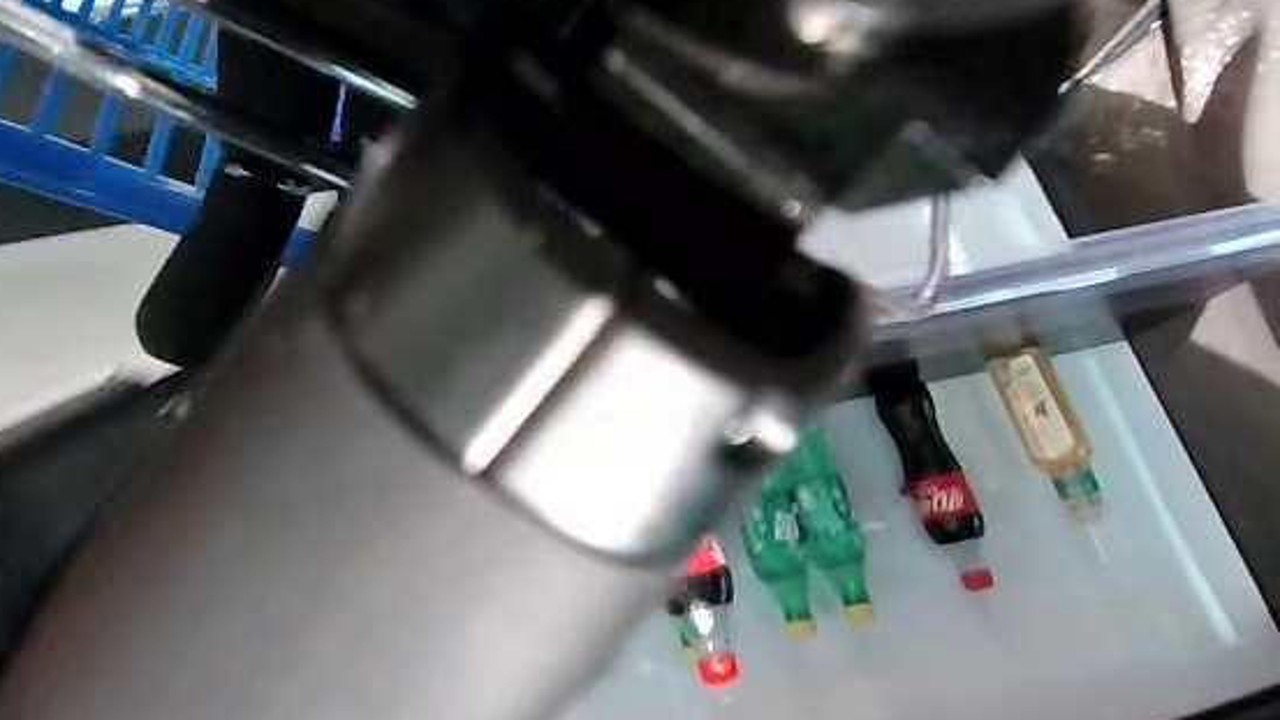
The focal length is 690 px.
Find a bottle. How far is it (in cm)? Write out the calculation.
Position in the image: (938, 485)
Endpoints: (906, 490), (959, 466)
Span in the image = sqrt((959 - 906)^2 + (490 - 466)^2) = 58 px
Actual span ≈ 6.0 cm
Depth = focal length * actual span / span in the image = 690 * 6.0 / 58 = 71.4 cm
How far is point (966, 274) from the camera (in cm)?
57.1
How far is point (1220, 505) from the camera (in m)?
0.787
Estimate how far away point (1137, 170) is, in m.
0.983
